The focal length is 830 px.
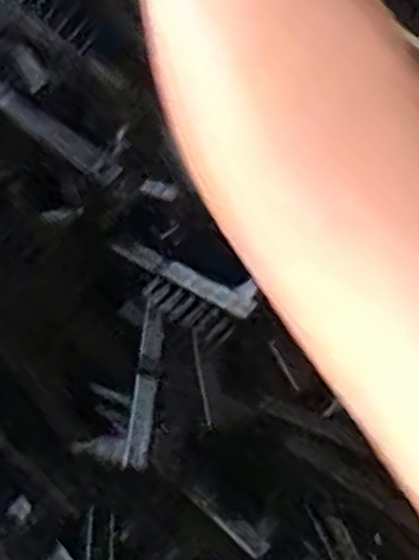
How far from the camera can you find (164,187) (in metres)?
0.530

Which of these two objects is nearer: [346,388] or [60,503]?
[346,388]

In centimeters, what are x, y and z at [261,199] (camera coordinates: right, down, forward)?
(1.5, -2.4, 24.5)

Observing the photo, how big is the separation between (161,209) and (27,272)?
0.306 feet

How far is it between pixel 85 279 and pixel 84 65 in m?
0.138

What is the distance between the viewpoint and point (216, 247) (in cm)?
51.6

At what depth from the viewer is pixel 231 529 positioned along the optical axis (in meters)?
0.479

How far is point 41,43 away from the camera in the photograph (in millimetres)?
537

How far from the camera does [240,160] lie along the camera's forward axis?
0.818 feet

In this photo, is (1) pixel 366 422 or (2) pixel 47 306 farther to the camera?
(2) pixel 47 306

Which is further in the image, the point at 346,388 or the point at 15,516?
the point at 15,516

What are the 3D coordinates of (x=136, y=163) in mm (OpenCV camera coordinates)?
(-46, -74, 525)

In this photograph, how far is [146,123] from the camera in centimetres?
52.1

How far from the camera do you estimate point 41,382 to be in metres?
0.532

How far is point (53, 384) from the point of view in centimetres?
53.1

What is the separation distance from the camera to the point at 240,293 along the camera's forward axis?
48.8 cm

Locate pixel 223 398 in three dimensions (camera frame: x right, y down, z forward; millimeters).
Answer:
(8, 67, 478)

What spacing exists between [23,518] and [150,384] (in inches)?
4.34

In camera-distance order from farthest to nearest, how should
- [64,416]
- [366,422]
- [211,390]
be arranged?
[64,416] → [211,390] → [366,422]

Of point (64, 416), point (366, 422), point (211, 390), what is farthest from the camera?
point (64, 416)

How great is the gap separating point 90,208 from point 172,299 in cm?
8.8

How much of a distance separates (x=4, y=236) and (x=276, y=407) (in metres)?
0.206

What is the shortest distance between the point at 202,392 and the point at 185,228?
0.104 m
